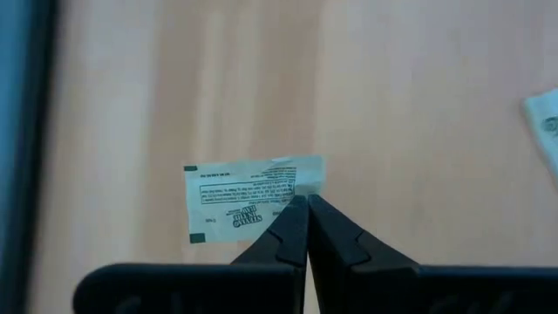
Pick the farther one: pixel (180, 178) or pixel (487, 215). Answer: I'd go with pixel (180, 178).
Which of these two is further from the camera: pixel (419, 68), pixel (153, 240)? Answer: The farther one is pixel (153, 240).
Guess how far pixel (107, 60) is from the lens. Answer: 25.7 centimeters, roughly.
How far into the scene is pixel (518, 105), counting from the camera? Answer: Estimated at 17.4 centimeters.
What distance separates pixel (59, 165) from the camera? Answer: Estimated at 26.1 centimeters.
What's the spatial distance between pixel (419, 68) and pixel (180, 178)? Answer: Approximately 19.6 centimeters.
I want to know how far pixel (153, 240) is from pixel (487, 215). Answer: That's roughly 24.4 centimeters.
